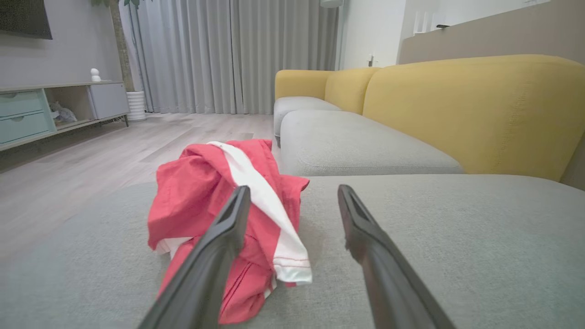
- If you measured straight from the garment at 205,206 to the spot at 254,268 with a ruler, what would you get, in m?
= 0.085
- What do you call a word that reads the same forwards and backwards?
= A palindrome
- How far away from the viewer does the spot at 220,114 sit, in m?
= 3.467
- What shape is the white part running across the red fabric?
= A long strip
- Let me know the depth of the garment at 205,206. Answer in m.
= 0.237
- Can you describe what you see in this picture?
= A crumpled red and white piece of fabric lies on a grey seat in front of my two dark gripper fingers, with a yellow and grey sofa, a low cabinet and grey curtains in the room beyond.
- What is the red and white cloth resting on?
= The cloth is on a grey upholstered surface.
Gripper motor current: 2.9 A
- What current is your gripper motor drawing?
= 2.9 A
